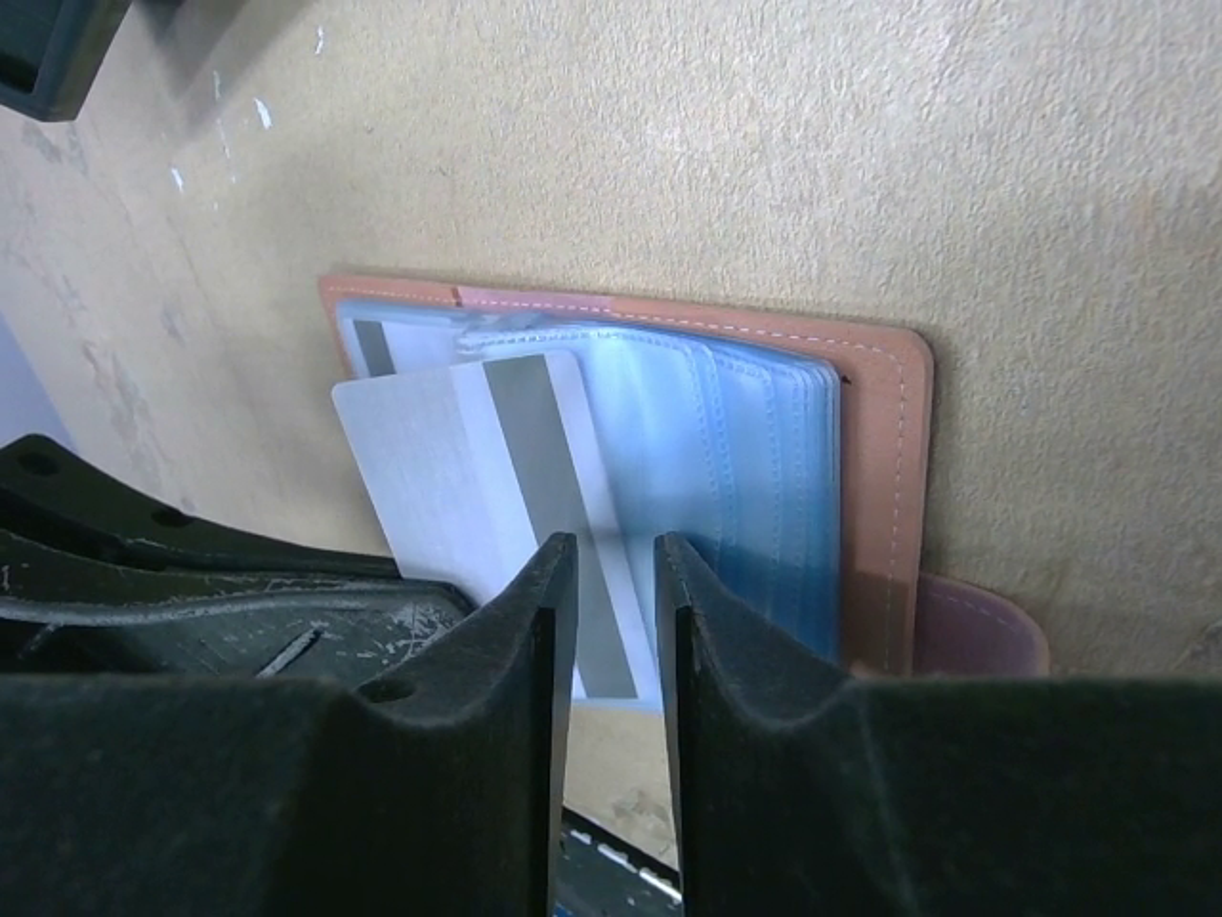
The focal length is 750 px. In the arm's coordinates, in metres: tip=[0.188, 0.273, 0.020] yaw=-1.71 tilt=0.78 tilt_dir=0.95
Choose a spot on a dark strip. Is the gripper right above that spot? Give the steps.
Dark strip: pixel (520, 383)
Where the gripper would land: (633, 537)
Gap right in the picture ≈ -0.022 m
Gap up in the picture ≈ 0.030 m
Picture right, in the arm's axes = (cos(yaw), sin(yaw)) = (cos(-1.71), sin(-1.71)) = (-0.139, -0.990)
Picture up, in the arm's axes = (-sin(yaw), cos(yaw)) = (0.990, -0.139)
Move = gap right × picture right + gap up × picture up = -0.022 × (-0.139, -0.990) + 0.030 × (0.990, -0.139) = (0.033, 0.018) m
New position = tip + move = (0.188, 0.273) + (0.033, 0.018) = (0.221, 0.291) m
Length of the move = √(0.033² + 0.018²) = 0.038 m
Lined up (within 0.02 m)? 0.038 ≥ 0.02, so no
